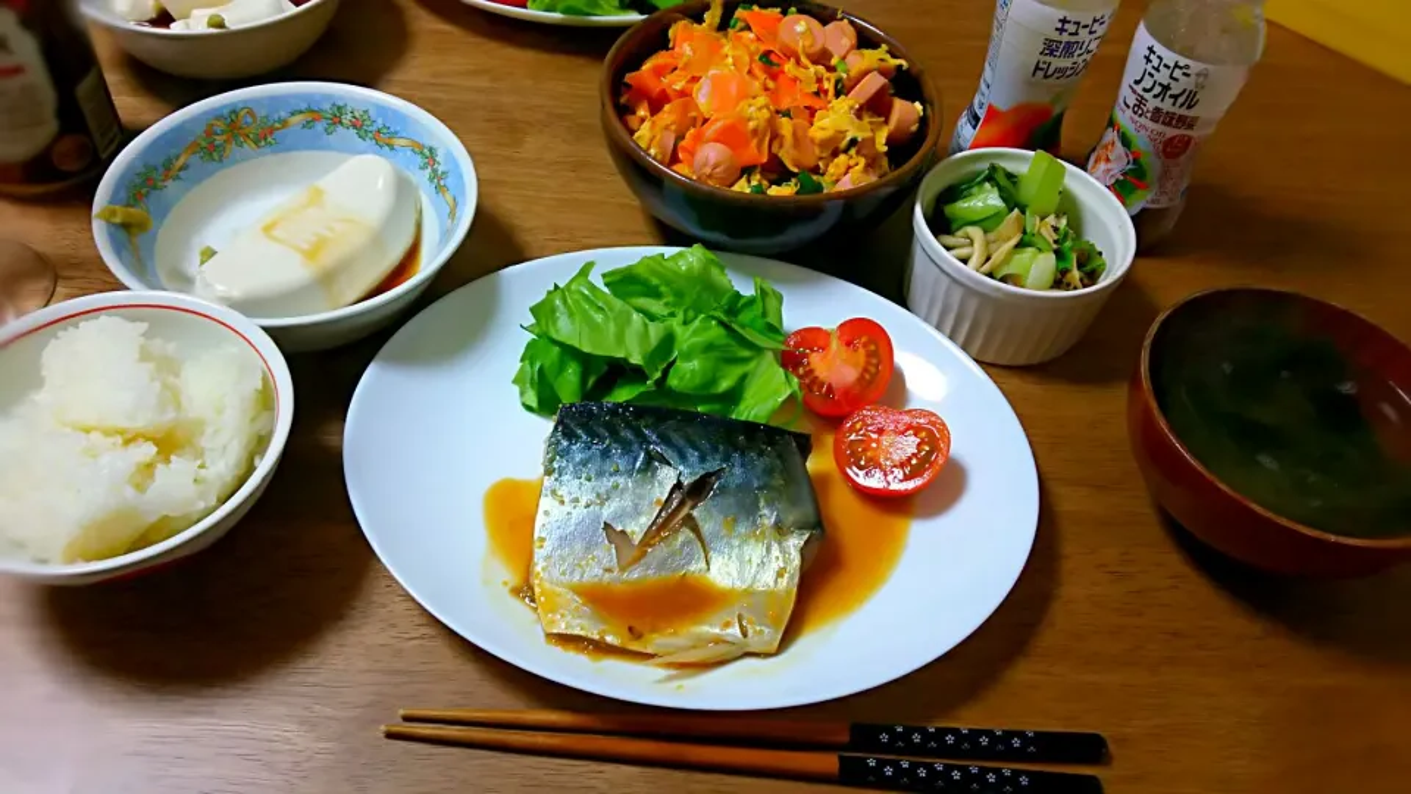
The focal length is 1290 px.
### Does the wooden chopstick at pixel [801, 732] measure less than 2 cm from side to side? Yes or no?
Yes.

### Could you tell me whether the white fluted ramekin would fit into a gap 5.3 cm wide? Yes or no?
No.

### How wide is the simmered mackerel fillet, for grasping purposes?
Approximately 9.2 cm.

